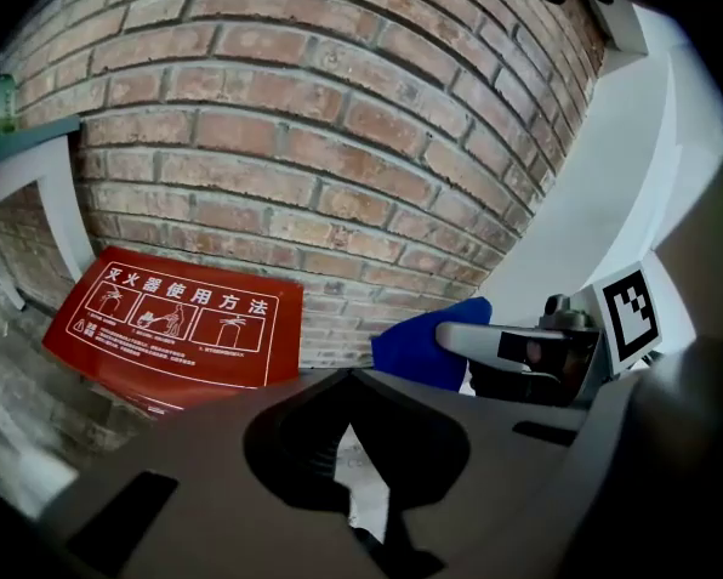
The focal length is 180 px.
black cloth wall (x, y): Can't see any black cloth wall.
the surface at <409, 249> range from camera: 34.4 centimetres.
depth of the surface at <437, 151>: 22.4 centimetres.
